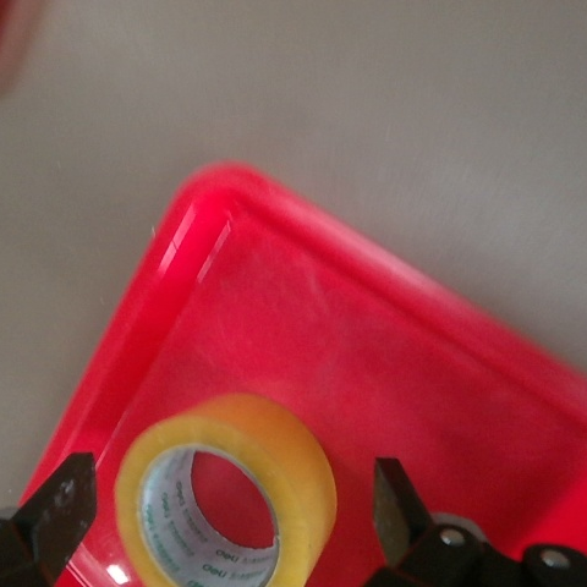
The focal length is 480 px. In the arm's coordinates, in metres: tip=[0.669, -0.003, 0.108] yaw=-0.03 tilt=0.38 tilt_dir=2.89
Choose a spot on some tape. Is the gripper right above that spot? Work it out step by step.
Tape: at (175, 547)
Going straight down, the gripper lands at: (319, 395)
Gap right in the picture: about -0.077 m
Gap up in the picture: about -0.086 m
Picture right, in the arm's axes = (cos(yaw), sin(yaw)) = (cos(-0.03), sin(-0.03)) = (1.000, -0.030)
Picture up, in the arm's axes = (-sin(yaw), cos(yaw)) = (0.030, 1.000)
Move = gap right * picture right + gap up * picture up = -0.077 * (1.000, -0.030) + (-0.086) * (0.030, 1.000) = (-0.080, -0.084) m
Goal = tip + move = (0.669, -0.003) + (-0.080, -0.084) = (0.589, -0.087) m
Length of the move = sqrt((-0.080)^2 + (-0.084)^2) = 0.116 m
Lined up (within 0.02 m)? 0.116 >= 0.02, so no
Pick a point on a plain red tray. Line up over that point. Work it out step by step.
Plain red tray: at (259, 296)
Going straight down, the gripper lands at: (319, 395)
Gap right in the picture: about -0.036 m
Gap up in the picture: about 0.055 m
Picture right, in the arm's axes = (cos(yaw), sin(yaw)) = (cos(-0.03), sin(-0.03)) = (1.000, -0.030)
Picture up, in the arm's axes = (-sin(yaw), cos(yaw)) = (0.030, 1.000)
Move = gap right * picture right + gap up * picture up = -0.036 * (1.000, -0.030) + 0.055 * (0.030, 1.000) = (-0.034, 0.056) m
Goal = tip + move = (0.669, -0.003) + (-0.034, 0.056) = (0.635, 0.053) m
Length of the move = sqrt((-0.034)^2 + 0.056^2) = 0.066 m
Lined up already (within 0.02 m)? 0.066 >= 0.02, so no
